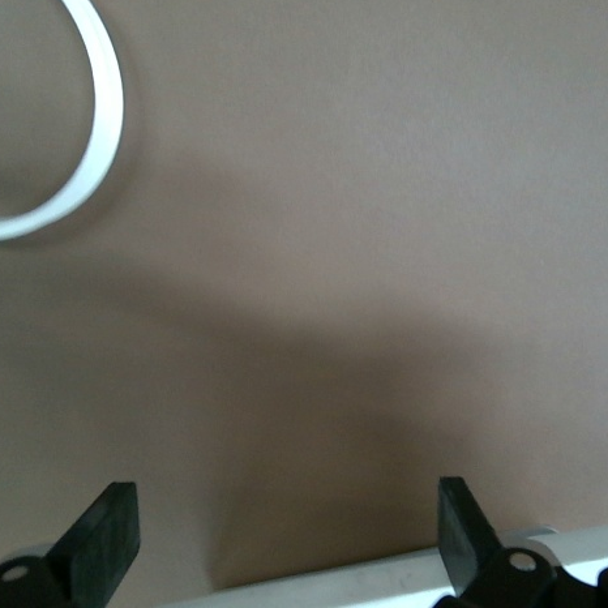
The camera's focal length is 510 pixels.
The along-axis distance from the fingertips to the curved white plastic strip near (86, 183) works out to 123 mm.
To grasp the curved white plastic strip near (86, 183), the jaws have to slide left.
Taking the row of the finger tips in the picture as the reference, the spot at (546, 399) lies above it.
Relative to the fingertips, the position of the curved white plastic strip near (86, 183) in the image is higher.
